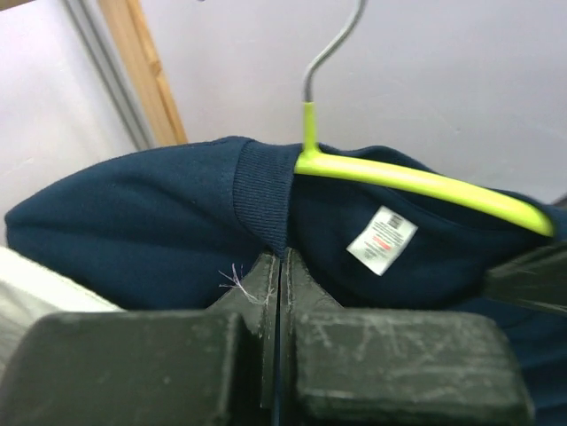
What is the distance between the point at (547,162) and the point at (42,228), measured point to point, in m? 0.566 m
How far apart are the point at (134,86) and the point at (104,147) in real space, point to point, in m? 0.309 m
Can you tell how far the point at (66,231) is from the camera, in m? 0.174 m
